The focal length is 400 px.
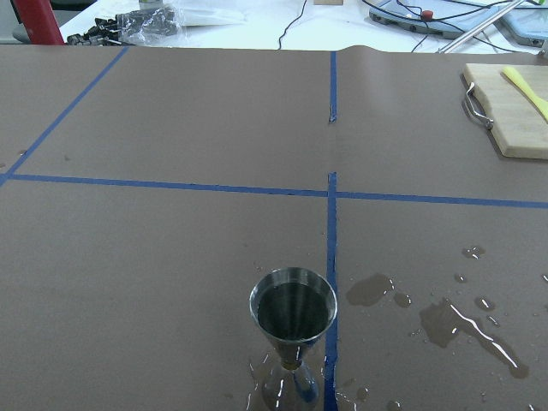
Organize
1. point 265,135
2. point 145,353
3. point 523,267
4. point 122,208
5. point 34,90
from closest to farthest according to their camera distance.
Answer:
point 145,353
point 523,267
point 122,208
point 265,135
point 34,90

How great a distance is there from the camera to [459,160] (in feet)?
1.621

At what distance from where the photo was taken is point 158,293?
363mm

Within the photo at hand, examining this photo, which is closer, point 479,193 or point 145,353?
point 145,353

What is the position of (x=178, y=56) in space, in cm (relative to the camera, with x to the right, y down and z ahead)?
(-17.8, -28.0, 74.0)

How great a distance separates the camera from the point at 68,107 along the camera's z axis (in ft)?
2.021

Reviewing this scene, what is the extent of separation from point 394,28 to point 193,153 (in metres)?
0.830

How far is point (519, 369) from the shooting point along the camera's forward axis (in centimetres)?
30.3

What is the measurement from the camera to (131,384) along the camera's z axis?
0.303 metres

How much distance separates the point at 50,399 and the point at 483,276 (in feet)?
1.232

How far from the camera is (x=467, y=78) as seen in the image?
0.631 meters

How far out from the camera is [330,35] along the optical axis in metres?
1.066

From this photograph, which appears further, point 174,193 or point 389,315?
point 174,193

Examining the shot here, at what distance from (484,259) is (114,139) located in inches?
18.71

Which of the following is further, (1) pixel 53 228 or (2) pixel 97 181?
(2) pixel 97 181

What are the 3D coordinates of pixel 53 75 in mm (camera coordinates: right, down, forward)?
(-388, -232, 697)

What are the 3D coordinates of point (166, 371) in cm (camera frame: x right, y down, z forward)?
(-8.4, 12.7, 31.0)

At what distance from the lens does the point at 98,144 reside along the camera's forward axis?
0.540 meters

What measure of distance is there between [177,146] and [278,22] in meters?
0.773

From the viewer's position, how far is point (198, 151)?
0.523m

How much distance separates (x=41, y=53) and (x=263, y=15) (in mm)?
651

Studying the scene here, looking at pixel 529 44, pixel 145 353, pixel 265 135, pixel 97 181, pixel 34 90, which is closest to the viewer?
pixel 145 353

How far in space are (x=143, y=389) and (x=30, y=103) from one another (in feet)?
1.742
